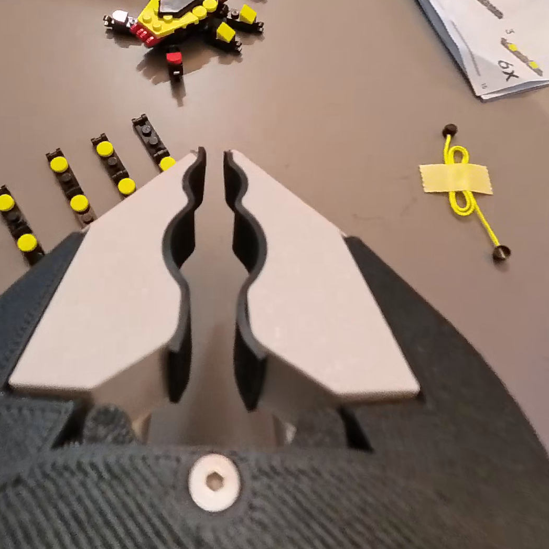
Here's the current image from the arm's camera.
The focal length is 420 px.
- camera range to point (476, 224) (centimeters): 21.9
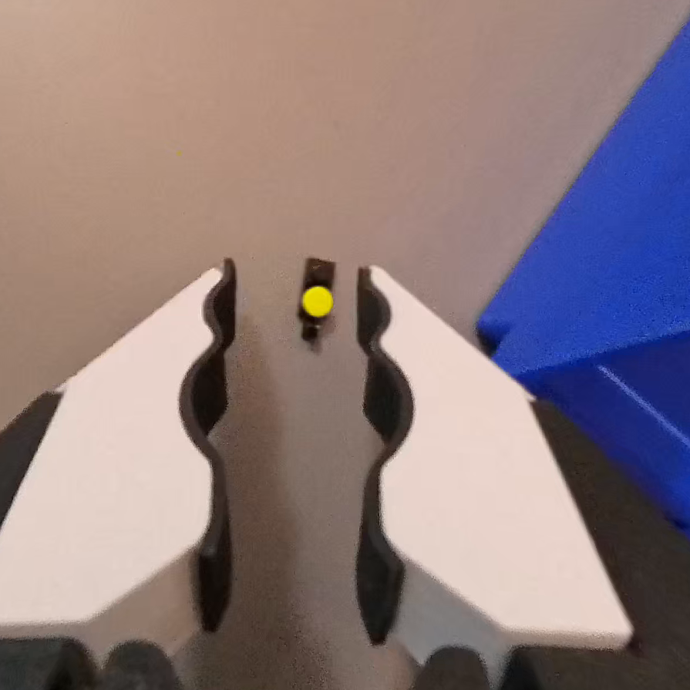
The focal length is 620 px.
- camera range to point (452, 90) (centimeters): 18.3
